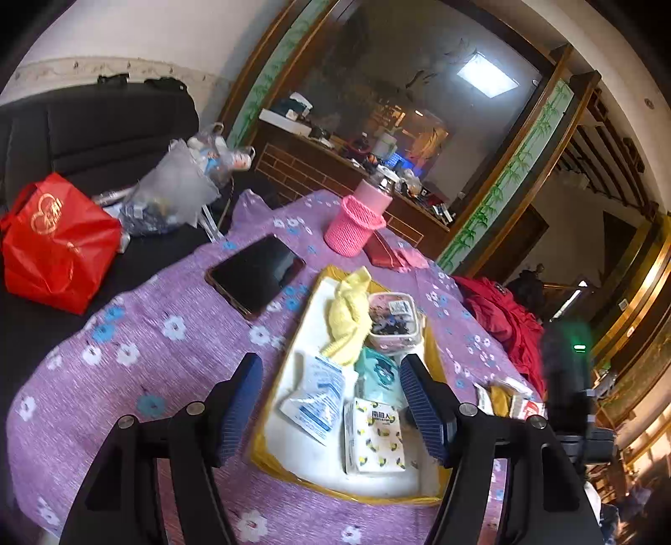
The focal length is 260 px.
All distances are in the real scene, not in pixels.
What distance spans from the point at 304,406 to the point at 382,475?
10.2cm

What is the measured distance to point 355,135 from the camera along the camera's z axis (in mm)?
1252

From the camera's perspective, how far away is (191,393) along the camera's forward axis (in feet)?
0.56

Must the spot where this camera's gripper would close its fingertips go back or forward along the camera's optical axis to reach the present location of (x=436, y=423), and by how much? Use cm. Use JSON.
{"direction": "back", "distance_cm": 6.1}

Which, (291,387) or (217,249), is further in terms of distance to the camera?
(217,249)

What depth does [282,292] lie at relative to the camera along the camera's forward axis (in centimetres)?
32.4

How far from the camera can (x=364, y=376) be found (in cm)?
26.2

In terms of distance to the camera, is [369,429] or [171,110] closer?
[369,429]

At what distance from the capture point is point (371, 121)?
119.9 cm

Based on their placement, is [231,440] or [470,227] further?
[470,227]

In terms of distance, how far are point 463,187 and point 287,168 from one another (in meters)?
0.98

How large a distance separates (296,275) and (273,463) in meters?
0.25

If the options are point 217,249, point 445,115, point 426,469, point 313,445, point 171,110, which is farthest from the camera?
point 445,115

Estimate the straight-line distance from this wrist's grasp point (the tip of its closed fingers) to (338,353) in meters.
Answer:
0.14

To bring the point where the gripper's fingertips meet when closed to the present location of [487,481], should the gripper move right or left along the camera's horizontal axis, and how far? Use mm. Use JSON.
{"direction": "right", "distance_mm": 39}

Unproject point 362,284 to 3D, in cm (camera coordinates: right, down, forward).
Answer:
(4.4, -0.6, 36.6)

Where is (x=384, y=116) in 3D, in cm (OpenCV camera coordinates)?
(29.2, -95.2, 116.6)

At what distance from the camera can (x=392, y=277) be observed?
0.54 meters

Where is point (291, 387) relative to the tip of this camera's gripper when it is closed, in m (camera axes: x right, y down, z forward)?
(-0.037, 0.055, 0.094)

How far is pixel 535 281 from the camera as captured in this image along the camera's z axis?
2498 millimetres

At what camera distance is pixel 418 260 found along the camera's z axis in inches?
26.99

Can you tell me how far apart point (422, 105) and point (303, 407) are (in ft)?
4.91

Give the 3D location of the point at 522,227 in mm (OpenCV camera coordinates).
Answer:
(3470, -1134, 3643)

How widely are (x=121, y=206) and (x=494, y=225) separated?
5.902 ft

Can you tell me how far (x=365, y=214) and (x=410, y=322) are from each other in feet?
0.73

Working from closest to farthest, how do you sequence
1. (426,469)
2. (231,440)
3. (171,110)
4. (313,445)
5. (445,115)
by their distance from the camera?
(231,440)
(313,445)
(426,469)
(171,110)
(445,115)

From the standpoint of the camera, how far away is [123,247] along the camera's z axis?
566mm
